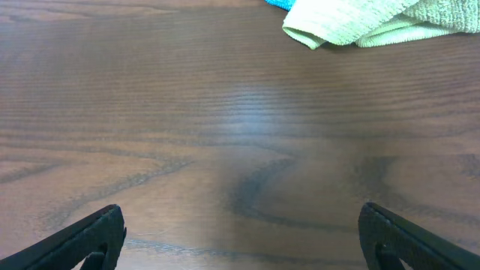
Straight-line distance, gripper fingertips to the cloth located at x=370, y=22? Answer in a sentence. Distance from the claw tips to the cloth is estimated at 18.5 cm.
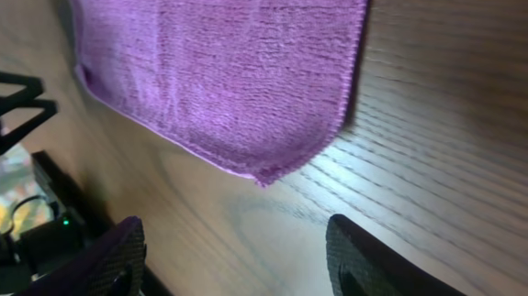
Straight-line distance, gripper fingertips to the cloth located at x=217, y=45? Answer in a sentence. Distance from the claw tips to the cloth located at x=217, y=45 is estimated at 12.6 cm.
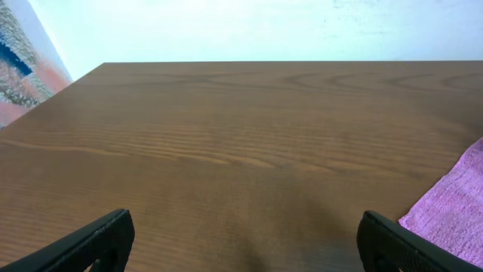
Straight-line distance, gripper fingertips to the cloth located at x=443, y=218? Answer in a sentence. Distance from the claw tips to the cloth is estimated at 26.1 cm.
